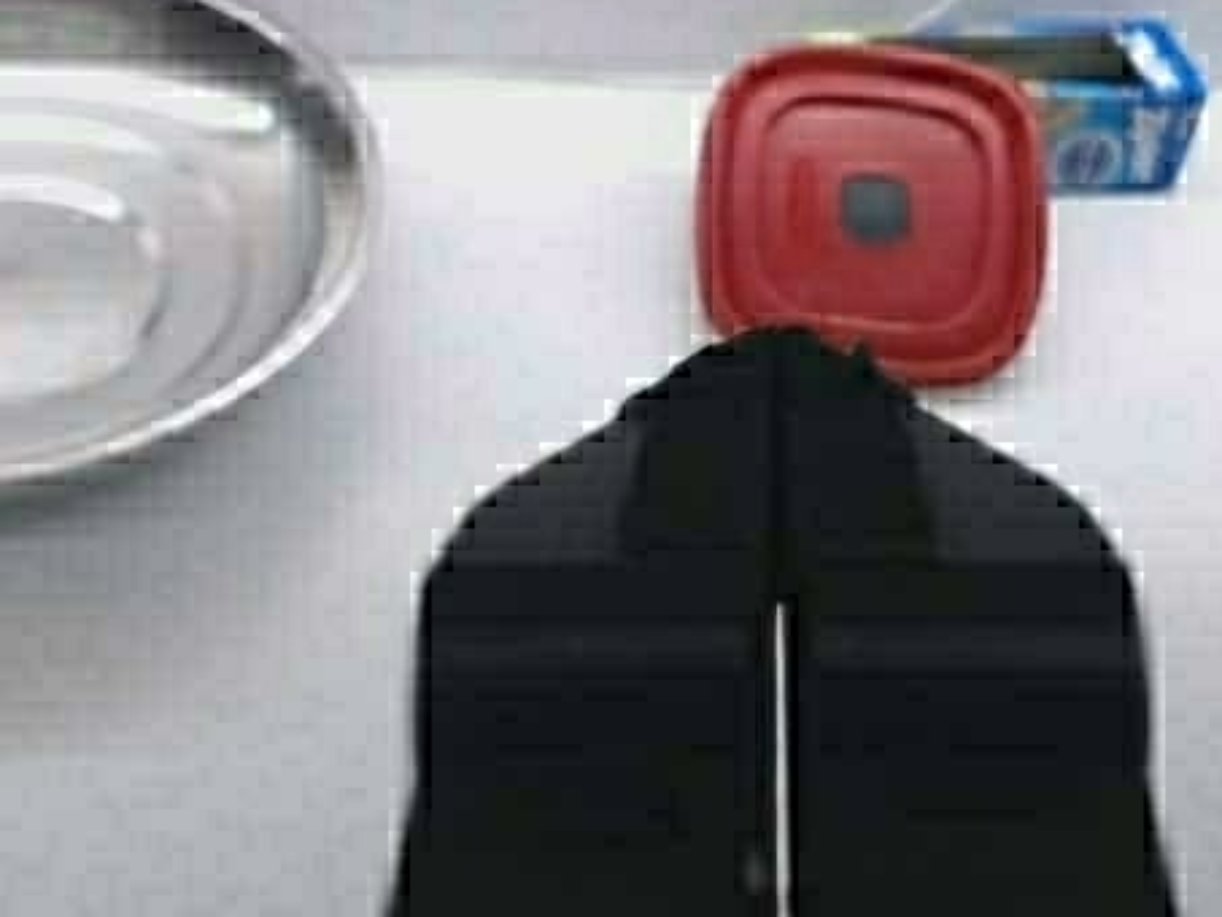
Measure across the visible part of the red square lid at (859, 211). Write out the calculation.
Physical size ≈ 13.5 cm
Endpoints: (701, 203), (1046, 221)
Size in pixels = √((1046 - 701)² + (221 - 203)²) = 345 px
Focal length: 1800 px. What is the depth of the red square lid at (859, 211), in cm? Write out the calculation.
Distance = focal length · physical size / size in pixels = 1800 · 13.5 / 345 = 70.4 cm
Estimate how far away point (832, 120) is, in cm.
70.1
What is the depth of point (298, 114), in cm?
68.1
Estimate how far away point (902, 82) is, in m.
0.70
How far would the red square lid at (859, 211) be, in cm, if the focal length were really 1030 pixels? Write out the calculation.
Distance = focal length · physical size / size in pixels = 1030 · 13.5 / 345 = 40.3 cm
